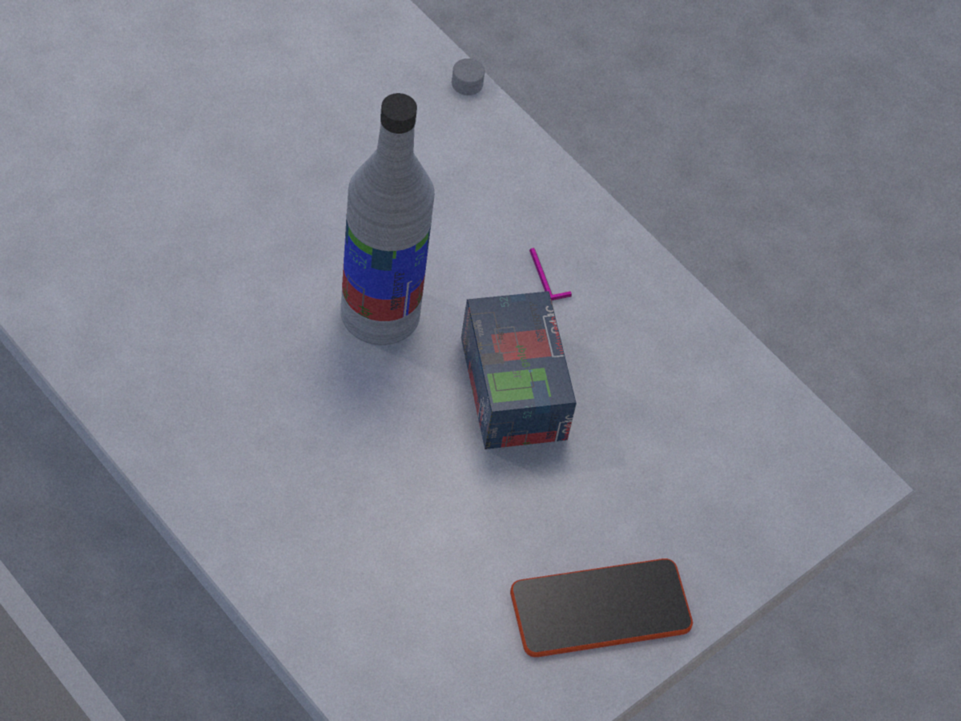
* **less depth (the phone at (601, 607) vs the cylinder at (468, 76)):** The phone
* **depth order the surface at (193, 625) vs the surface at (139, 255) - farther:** The surface at (193, 625)
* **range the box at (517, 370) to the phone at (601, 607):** 0.23m
